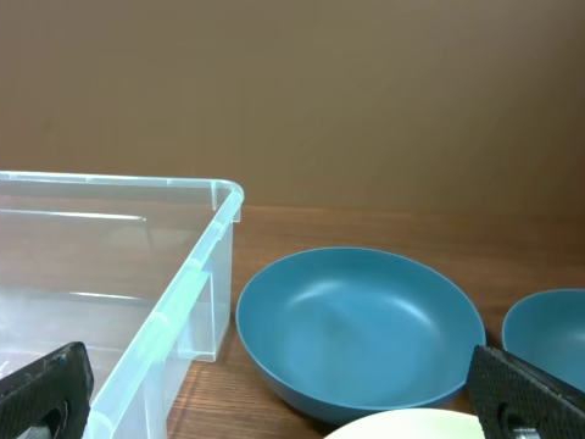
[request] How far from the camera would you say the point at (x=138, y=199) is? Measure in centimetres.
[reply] 36.4 centimetres
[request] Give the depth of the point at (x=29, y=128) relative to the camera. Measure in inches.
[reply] 24.0 inches
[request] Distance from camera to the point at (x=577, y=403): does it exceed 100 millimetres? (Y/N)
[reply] N
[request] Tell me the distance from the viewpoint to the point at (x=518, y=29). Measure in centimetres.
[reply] 50.3 centimetres
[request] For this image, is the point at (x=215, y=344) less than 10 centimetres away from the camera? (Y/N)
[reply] N
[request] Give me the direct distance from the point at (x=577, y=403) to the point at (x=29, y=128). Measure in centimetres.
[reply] 73.3 centimetres
